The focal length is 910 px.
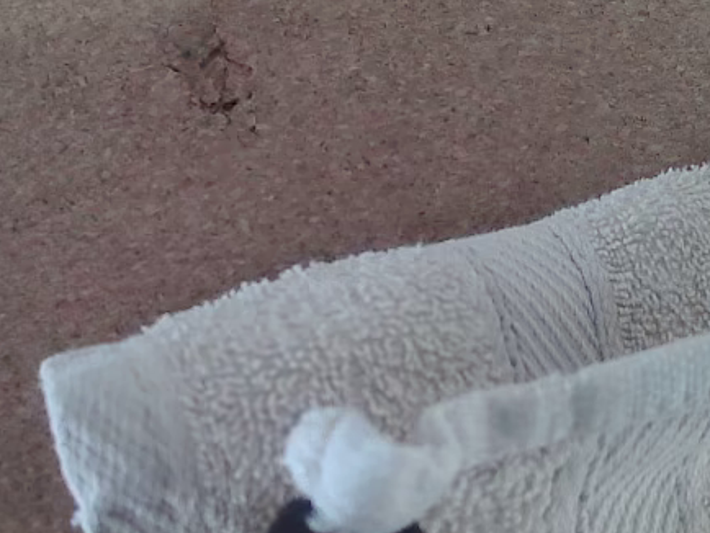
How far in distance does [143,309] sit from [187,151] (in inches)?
1.17

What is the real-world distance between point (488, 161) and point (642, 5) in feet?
0.177

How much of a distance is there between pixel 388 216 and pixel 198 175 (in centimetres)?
3.5

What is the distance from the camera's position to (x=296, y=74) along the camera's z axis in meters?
0.166

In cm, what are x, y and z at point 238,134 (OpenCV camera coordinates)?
(-2.1, -2.4, 16.3)

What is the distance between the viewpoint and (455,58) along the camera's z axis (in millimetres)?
172

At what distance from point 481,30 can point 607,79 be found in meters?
0.028

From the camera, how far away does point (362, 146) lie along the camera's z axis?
16.7 cm

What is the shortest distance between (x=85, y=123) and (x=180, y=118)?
0.058 feet

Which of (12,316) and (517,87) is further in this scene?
(517,87)

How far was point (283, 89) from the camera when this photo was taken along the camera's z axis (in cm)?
16.5

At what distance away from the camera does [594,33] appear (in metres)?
0.178

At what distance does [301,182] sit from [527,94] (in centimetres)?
4.9

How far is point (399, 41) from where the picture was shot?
170 millimetres

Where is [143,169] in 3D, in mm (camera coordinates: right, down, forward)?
(-38, -18, 159)

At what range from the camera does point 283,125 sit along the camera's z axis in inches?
6.47

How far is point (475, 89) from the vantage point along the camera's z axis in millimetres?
172

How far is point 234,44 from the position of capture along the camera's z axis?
0.164m

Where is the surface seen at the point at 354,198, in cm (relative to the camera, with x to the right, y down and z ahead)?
(0.0, -1.2, 16.5)
